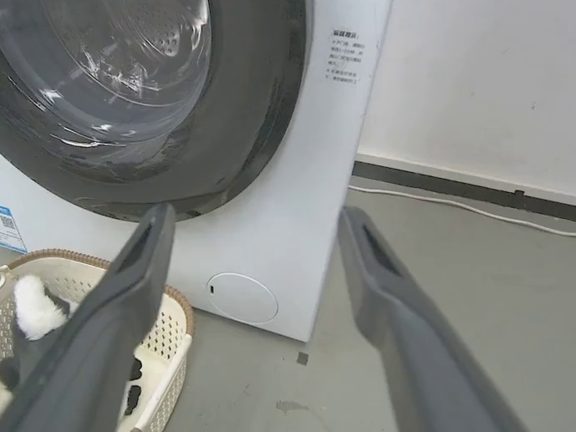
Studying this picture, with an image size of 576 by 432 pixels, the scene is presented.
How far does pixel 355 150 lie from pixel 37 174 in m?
0.41

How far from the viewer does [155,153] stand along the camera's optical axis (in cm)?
45.2

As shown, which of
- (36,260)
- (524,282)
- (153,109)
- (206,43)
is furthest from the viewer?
(524,282)

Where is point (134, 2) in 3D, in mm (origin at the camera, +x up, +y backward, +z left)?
(233, -420, 167)

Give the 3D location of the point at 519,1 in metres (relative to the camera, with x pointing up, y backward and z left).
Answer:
(0.393, -0.761, -0.423)

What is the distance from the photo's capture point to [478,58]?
0.84 metres

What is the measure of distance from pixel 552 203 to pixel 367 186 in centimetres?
41.3

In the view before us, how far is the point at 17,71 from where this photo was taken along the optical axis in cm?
47.2

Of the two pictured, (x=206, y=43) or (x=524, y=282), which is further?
(x=524, y=282)

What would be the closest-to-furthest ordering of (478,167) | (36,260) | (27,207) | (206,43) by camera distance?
1. (206,43)
2. (36,260)
3. (27,207)
4. (478,167)

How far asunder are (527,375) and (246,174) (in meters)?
0.58

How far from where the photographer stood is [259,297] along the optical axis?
0.61m

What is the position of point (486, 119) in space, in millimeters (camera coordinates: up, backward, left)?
(208, -912, -423)

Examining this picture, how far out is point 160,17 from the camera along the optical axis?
1.385 feet

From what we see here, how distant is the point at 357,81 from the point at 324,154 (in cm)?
8.4

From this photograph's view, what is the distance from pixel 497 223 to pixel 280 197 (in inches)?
27.68

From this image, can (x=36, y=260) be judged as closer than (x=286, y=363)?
Yes

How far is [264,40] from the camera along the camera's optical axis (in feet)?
1.11

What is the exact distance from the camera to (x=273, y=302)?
60.8 centimetres

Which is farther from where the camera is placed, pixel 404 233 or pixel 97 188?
pixel 404 233

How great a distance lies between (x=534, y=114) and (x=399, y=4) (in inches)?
14.30

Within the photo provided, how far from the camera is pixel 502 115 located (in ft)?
2.95

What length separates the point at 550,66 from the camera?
0.82 m
